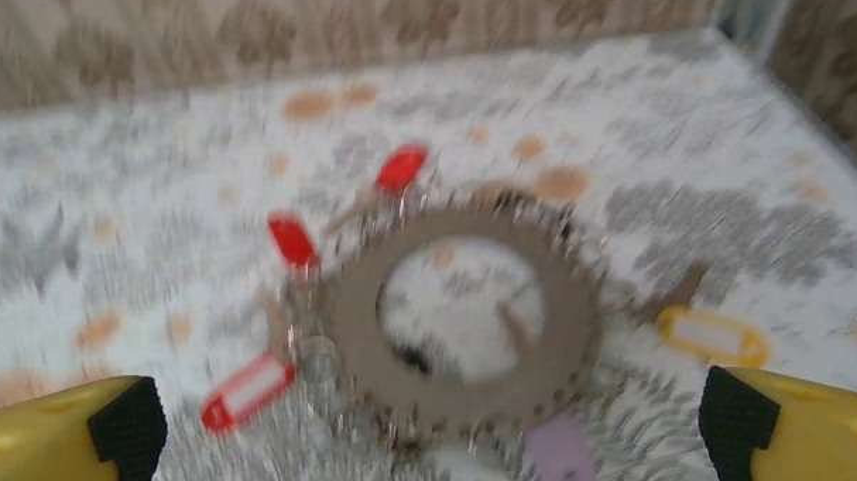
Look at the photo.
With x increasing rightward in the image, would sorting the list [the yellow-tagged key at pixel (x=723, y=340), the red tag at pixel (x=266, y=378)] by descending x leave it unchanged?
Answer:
yes
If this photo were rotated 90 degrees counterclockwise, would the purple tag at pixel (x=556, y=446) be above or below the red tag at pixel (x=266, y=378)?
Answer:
above
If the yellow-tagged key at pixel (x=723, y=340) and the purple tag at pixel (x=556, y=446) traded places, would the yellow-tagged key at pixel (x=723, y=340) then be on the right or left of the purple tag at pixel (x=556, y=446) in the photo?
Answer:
left
